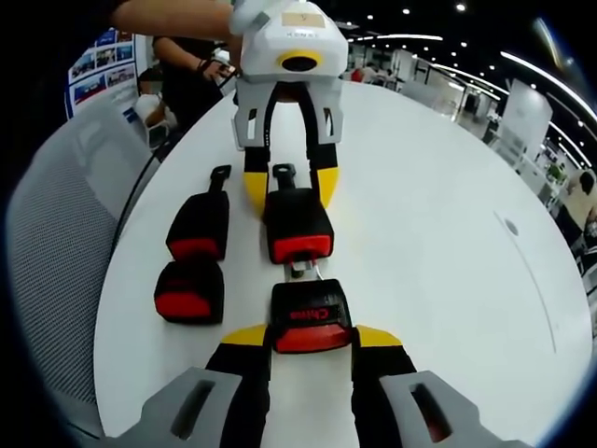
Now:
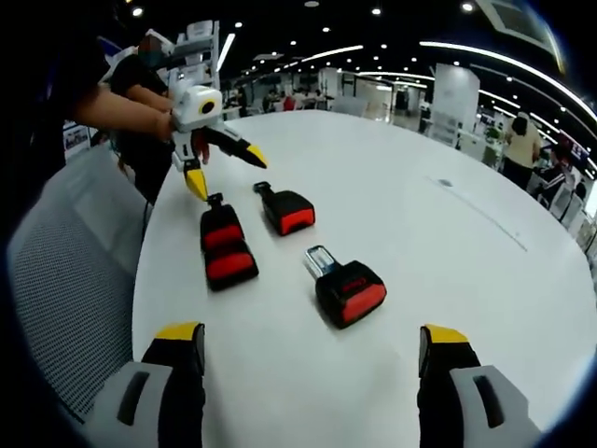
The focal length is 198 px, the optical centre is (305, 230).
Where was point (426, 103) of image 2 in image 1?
[496, 114]
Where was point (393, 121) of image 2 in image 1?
[458, 121]
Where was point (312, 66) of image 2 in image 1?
[387, 45]
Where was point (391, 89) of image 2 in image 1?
[463, 89]
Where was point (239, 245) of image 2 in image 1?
[204, 273]
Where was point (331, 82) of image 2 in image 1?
[404, 65]
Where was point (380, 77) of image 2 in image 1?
[454, 75]
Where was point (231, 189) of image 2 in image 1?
hidden
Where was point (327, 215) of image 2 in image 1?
[356, 243]
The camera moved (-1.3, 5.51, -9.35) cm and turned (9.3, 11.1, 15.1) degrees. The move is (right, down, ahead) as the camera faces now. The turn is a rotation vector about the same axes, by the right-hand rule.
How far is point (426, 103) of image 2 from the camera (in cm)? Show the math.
Same point in image 1: (496, 114)
Lens distortion: too large to triangulate
Depth by eye ≈ 373.1 cm
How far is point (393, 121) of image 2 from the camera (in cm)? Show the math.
Same point in image 1: (458, 121)
Lens distortion: too large to triangulate
Depth by eye ≈ 459.6 cm
